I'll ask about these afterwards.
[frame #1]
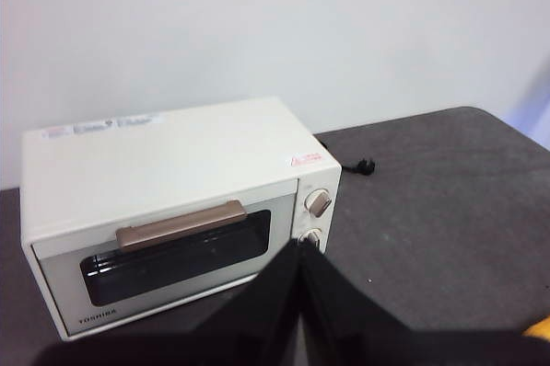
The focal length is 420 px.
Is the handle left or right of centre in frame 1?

left

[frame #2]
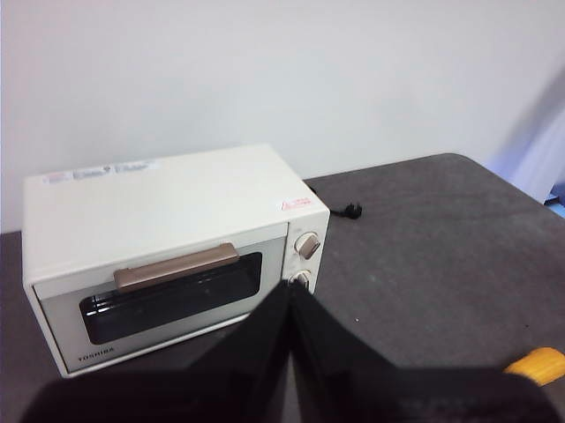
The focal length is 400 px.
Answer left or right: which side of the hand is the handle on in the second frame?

left

